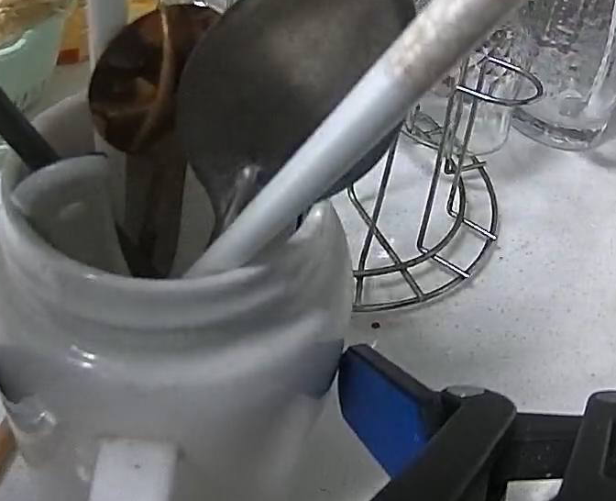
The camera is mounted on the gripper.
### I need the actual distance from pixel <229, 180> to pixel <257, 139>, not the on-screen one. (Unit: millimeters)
7 mm

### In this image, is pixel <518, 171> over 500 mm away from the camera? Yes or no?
No

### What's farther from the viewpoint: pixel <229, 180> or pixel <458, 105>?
Pixel <458, 105>

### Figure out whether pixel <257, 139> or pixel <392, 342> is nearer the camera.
Pixel <257, 139>

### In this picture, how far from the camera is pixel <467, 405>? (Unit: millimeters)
92 mm

